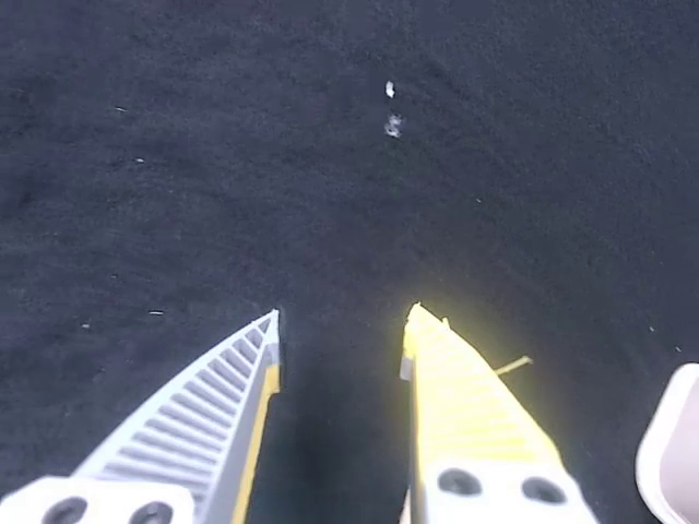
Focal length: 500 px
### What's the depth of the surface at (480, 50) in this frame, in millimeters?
228 millimeters.

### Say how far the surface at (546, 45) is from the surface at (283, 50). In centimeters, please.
13.7 centimeters.

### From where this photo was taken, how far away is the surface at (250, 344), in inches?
4.6 inches.

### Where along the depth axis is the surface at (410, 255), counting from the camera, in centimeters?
19.0 centimeters.

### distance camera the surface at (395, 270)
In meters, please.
0.186 meters.

